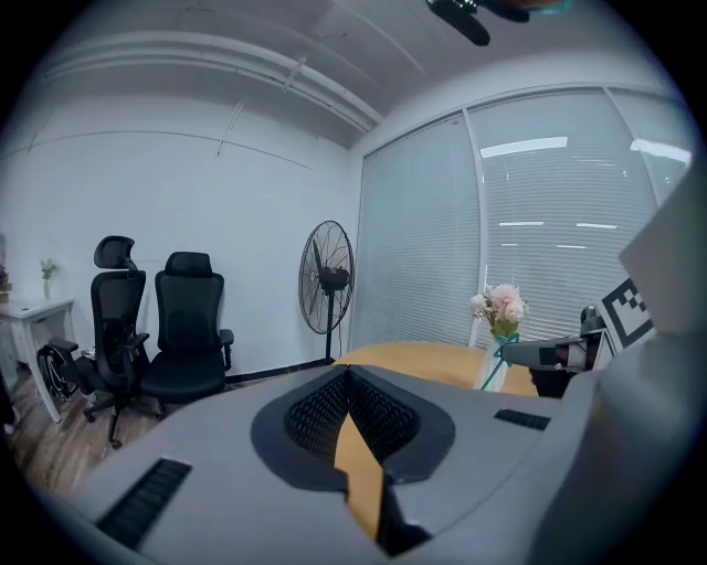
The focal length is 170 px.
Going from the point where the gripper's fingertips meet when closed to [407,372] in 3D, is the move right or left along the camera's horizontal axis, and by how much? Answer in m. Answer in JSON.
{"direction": "right", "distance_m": 0.199}

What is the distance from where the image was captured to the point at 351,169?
5.840 ft

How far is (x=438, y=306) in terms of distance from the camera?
104.3 cm

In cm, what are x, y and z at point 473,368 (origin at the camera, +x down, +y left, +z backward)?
(37.5, -52.6, -58.5)

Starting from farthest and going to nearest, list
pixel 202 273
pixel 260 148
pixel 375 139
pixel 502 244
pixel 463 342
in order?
pixel 375 139 → pixel 260 148 → pixel 202 273 → pixel 463 342 → pixel 502 244

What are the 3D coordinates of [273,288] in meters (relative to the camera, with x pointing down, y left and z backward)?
(0.060, 0.723, -1.449)

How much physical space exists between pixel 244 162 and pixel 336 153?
3.526 ft

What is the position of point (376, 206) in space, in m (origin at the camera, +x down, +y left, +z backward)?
(-0.718, -0.228, -1.504)

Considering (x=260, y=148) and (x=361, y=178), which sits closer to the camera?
(x=260, y=148)

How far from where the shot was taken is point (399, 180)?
4.259 feet

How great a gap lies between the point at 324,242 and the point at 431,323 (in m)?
1.027

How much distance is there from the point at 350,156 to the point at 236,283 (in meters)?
1.944

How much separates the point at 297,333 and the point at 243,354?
56.0 centimetres

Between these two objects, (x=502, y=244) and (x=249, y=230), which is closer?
(x=502, y=244)

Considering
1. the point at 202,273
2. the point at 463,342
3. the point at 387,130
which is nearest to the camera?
the point at 463,342

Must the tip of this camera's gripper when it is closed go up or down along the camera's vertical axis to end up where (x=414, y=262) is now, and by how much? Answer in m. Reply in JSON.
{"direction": "up", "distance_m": 0.202}

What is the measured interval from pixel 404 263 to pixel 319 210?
1.050 meters

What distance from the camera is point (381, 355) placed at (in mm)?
701

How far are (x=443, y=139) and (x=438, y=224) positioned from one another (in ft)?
2.373

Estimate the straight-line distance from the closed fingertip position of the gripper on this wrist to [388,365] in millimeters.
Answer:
594

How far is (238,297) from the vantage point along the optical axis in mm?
1264

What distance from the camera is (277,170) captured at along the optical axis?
4.452ft

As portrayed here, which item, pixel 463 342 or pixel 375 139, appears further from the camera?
pixel 375 139

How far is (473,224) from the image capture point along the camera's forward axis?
87.0 cm

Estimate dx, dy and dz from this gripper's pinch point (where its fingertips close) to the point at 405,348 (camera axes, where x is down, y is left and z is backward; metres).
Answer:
(0.290, -0.270, -0.698)

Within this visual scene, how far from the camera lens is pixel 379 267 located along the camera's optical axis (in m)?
1.457

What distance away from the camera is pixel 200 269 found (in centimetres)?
99.0
